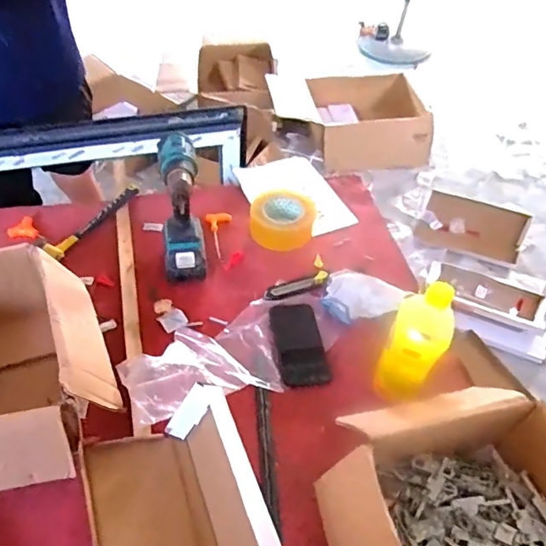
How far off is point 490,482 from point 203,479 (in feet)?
1.243

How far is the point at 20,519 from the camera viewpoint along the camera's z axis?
623mm

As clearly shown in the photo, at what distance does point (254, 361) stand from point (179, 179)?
1.015 ft

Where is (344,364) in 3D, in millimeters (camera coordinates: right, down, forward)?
(117, 156, 848)

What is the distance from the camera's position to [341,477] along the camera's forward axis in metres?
0.583

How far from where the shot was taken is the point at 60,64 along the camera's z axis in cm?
138.7

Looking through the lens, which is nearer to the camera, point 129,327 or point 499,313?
point 129,327

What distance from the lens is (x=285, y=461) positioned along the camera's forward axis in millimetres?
724

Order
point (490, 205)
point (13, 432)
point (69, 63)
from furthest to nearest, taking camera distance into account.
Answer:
point (490, 205)
point (69, 63)
point (13, 432)

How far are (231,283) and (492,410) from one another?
1.677ft

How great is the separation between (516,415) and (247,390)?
36.3 centimetres

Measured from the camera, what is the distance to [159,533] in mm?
585

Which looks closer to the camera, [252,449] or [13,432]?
[13,432]

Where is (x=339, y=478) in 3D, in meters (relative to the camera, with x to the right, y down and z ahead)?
(0.078, 0.245, 0.585)

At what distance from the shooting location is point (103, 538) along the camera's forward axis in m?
0.561

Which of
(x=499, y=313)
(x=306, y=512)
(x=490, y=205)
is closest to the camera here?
(x=306, y=512)

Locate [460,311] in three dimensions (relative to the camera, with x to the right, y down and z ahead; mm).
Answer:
(664, 155, 1923)

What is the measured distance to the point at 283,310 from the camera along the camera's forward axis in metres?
0.902

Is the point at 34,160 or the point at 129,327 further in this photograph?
the point at 34,160

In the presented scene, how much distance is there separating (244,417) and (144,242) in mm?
457

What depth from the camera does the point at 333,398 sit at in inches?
31.45

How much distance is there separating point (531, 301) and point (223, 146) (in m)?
1.519

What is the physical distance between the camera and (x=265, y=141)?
244.5cm
